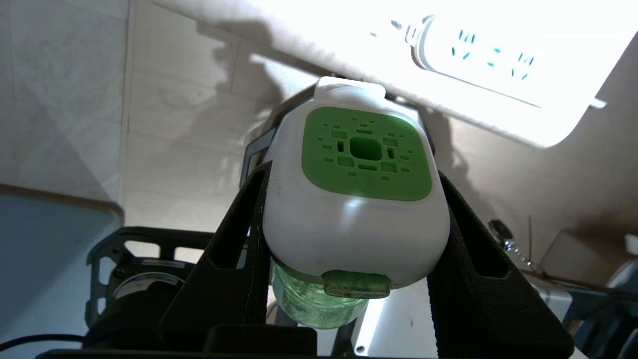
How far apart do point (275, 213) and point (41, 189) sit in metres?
1.367

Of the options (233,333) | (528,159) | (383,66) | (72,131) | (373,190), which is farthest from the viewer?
(528,159)

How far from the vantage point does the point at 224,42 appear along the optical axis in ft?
3.123

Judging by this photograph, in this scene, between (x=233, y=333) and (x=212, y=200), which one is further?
(x=212, y=200)

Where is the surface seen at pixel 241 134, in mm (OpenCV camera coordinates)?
(-260, -164, 1076)

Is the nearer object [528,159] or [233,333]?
[233,333]

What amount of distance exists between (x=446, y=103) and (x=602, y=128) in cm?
123.6

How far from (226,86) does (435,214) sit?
1020 mm

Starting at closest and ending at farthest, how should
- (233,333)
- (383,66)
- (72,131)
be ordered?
(233,333)
(383,66)
(72,131)

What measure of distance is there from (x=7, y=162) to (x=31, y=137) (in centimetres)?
12.9

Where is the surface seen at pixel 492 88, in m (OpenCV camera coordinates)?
(0.174, -0.096, 0.323)

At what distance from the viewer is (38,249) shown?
0.906 meters

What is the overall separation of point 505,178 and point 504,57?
3.583 feet

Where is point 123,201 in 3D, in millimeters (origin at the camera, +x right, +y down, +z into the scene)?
(-691, 62, 1135)

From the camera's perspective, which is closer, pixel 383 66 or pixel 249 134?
pixel 383 66

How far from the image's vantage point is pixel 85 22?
89.7 cm

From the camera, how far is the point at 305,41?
312 millimetres

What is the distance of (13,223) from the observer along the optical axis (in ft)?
3.130

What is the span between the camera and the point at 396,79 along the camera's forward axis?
1.110 ft

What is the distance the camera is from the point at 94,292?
1.183 feet

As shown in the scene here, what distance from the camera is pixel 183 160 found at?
1.095 meters

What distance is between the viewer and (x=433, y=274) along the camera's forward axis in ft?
0.339

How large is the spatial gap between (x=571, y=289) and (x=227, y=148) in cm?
96.3
